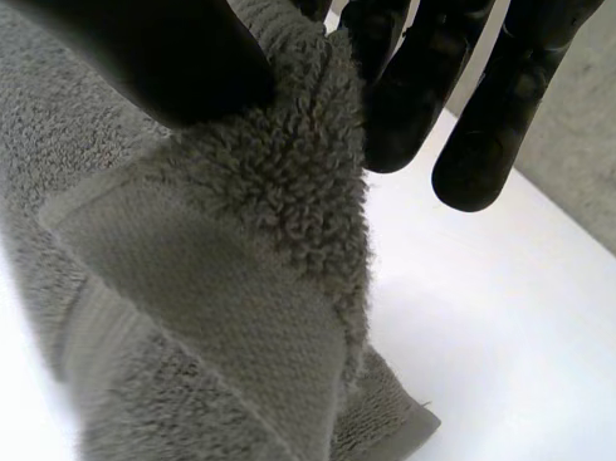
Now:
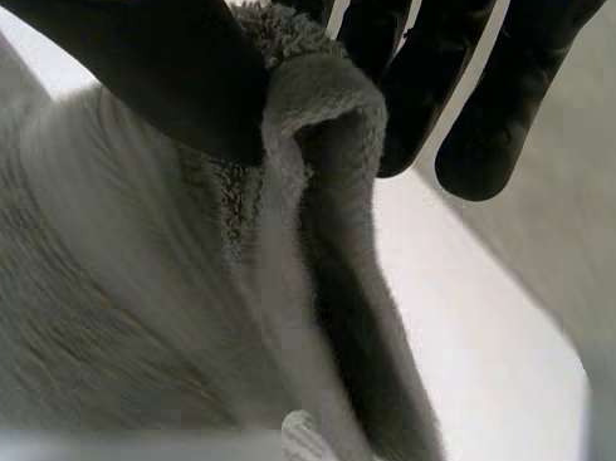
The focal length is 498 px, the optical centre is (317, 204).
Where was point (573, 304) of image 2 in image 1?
out of view
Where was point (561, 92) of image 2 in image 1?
out of view
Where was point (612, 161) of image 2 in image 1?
out of view
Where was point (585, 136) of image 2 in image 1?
out of view
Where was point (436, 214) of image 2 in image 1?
out of view
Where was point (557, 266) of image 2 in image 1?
out of view
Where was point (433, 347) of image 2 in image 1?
out of view
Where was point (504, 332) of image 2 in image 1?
out of view
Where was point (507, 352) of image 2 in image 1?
out of view
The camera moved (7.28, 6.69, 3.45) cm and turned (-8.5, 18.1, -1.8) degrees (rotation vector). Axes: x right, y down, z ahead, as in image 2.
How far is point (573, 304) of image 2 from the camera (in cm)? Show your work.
Match in image 1: out of view, so can't triangulate
Estimated depth ≈ 58.5 cm
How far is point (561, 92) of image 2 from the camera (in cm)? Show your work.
Match in image 1: out of view, so can't triangulate
Estimated depth ≈ 53.3 cm
